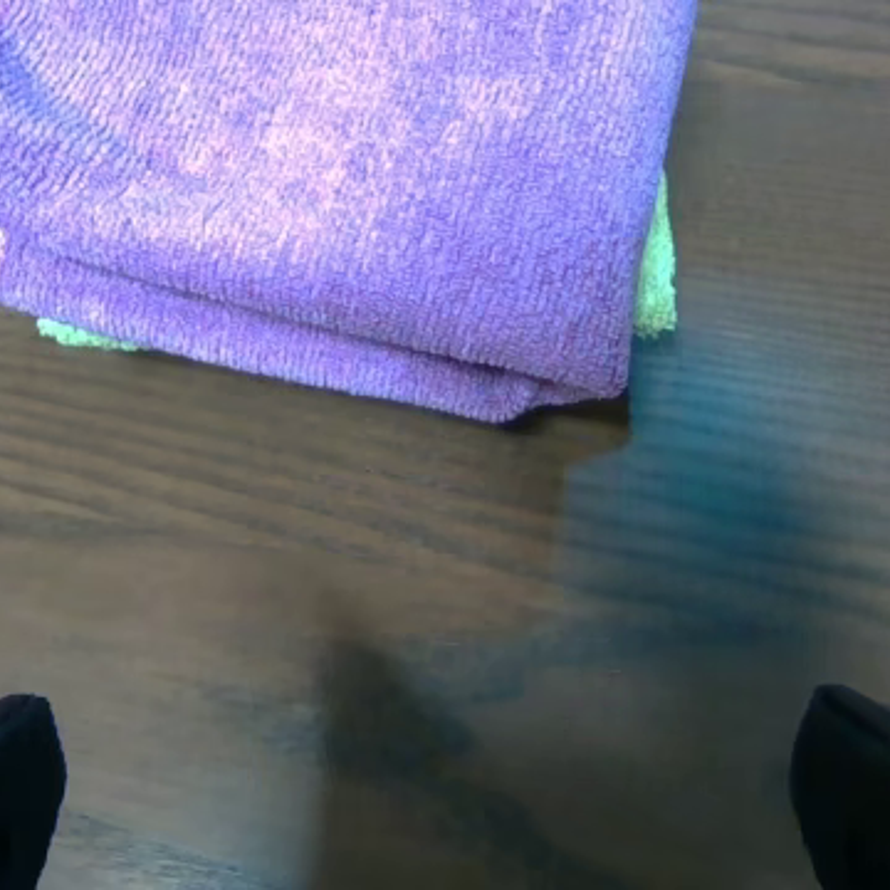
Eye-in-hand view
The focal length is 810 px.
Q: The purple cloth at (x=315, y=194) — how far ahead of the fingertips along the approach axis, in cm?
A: 8.5
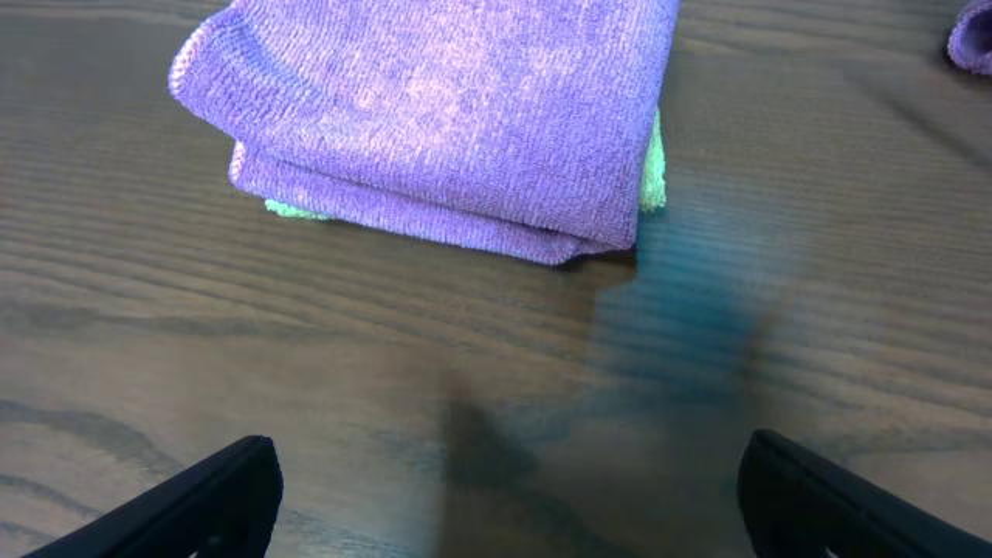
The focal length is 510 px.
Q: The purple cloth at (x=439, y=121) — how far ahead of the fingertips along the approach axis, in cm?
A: 8.5
